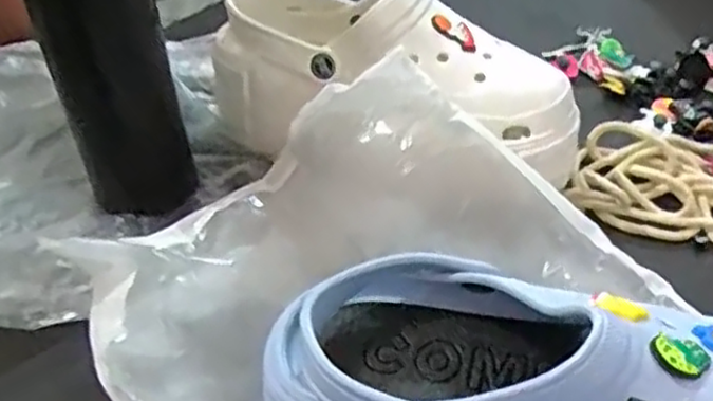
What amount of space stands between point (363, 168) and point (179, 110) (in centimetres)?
15.2

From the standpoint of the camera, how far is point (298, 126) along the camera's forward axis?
47.3cm

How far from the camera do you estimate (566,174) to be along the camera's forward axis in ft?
1.585

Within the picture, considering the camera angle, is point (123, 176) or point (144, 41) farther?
point (123, 176)

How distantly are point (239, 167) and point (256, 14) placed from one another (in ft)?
0.357

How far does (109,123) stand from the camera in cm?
50.8

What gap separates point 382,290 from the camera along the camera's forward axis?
0.365 meters

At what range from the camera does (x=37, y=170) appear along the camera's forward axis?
0.544 metres

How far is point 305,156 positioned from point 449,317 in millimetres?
151

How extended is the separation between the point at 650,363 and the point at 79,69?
0.341m

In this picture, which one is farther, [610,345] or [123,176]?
[123,176]

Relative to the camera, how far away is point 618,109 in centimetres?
60.6

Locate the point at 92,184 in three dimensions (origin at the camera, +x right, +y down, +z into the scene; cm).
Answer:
(-17.0, -0.9, 54.3)

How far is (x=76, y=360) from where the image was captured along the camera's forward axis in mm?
430

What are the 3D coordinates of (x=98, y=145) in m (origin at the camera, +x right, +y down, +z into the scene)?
(-0.159, -0.033, 0.521)

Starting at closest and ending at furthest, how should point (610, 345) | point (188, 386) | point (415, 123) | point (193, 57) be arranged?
point (610, 345), point (188, 386), point (415, 123), point (193, 57)

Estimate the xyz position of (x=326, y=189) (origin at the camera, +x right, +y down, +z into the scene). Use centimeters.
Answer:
(-1.6, -0.6, 44.9)

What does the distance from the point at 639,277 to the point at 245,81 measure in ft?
0.893

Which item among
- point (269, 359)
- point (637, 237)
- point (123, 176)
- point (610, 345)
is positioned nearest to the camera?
point (610, 345)

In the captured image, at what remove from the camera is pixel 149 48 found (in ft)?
1.537

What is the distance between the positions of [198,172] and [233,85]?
69 mm

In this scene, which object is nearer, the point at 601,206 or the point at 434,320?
the point at 434,320

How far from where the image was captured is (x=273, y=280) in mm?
455
